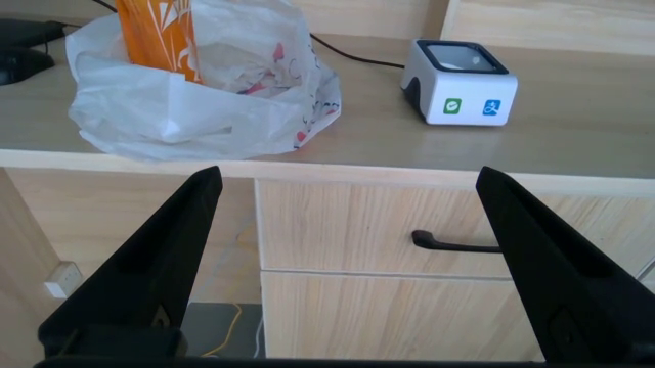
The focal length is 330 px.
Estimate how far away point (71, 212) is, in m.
0.936
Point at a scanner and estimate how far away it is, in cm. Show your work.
Location: (461, 82)
Opposite edges: (402, 80), (517, 86)
Apparent size = √((517 - 402)² + (86 - 80)²) = 115 px
Physical size ≈ 13.2 cm
Depth = focal length · physical size / apparent size = 330 · 13.2 / 115 = 37.9 cm
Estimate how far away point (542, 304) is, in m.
0.090
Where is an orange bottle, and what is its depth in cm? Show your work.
Location: (154, 31)
Opposite edges: (126, 46), (193, 36)
Apparent size = √((193 - 126)² + (46 - 36)²) = 68 px
Physical size ≈ 5.7 cm
Depth = focal length · physical size / apparent size = 330 · 5.7 / 68 = 27.7 cm
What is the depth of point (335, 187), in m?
0.306
